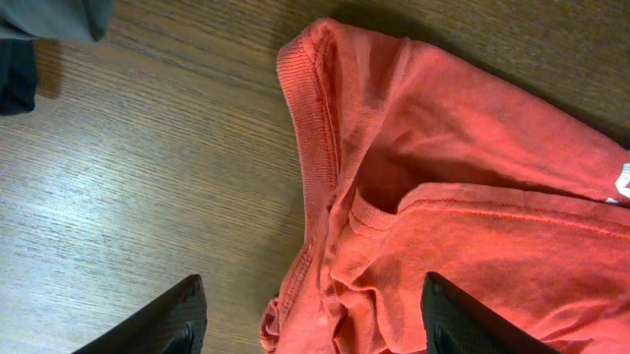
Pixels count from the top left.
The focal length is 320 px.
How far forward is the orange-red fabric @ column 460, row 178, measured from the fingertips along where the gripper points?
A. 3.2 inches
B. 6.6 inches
A
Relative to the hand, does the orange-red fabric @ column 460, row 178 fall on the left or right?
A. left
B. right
B
